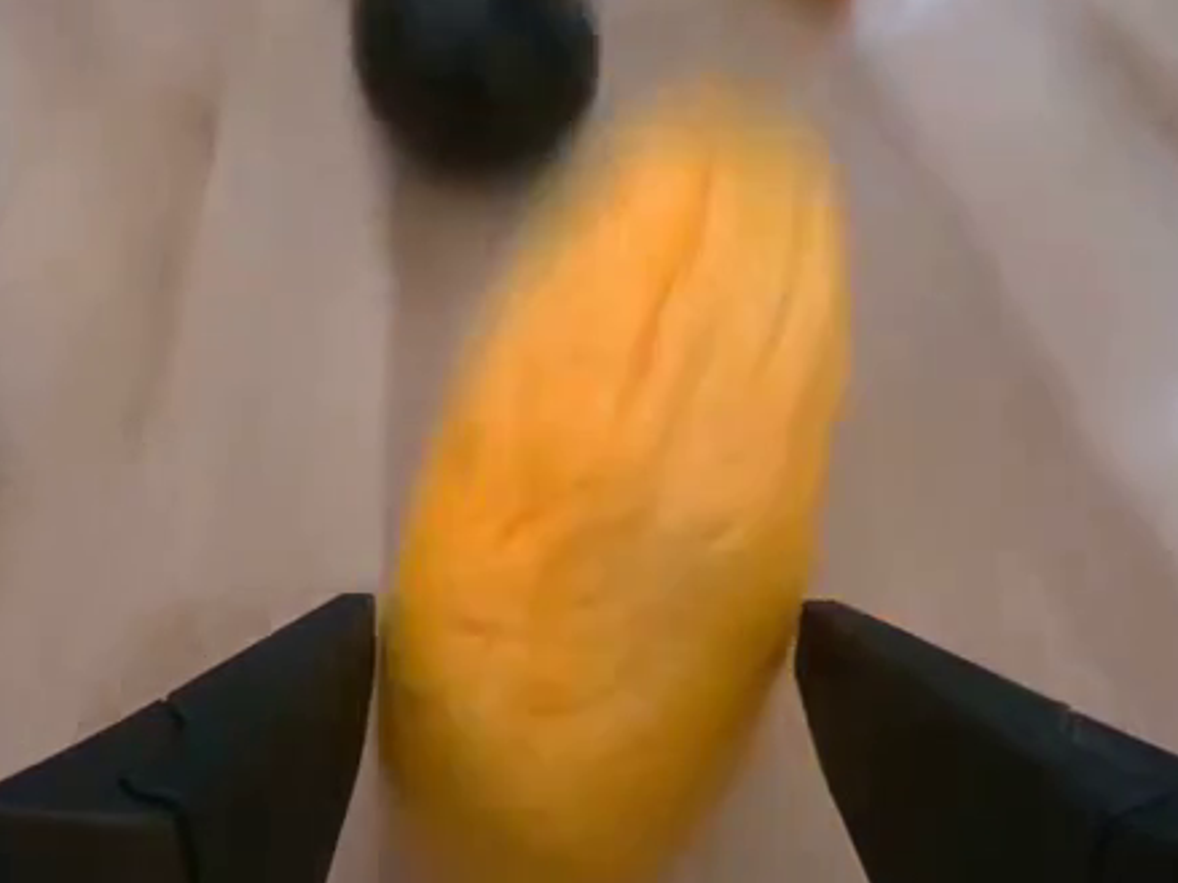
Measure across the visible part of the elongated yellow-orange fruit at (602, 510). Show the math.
Actual span ≈ 5.0 cm
Edges: (425, 468), (809, 560)
Apparent span = √((809 - 425)² + (560 - 468)²) = 395 px
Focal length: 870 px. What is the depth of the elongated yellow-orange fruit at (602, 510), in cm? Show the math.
Distance = focal length · actual span / apparent span = 870 · 5.0 / 395 = 11.0 cm
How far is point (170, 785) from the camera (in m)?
0.061
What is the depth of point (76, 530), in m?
0.157
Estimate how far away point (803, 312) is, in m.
0.117
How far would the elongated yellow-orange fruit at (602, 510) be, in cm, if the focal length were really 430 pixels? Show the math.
Distance = focal length · actual span / apparent span = 430 · 5.0 / 395 = 5.4 cm
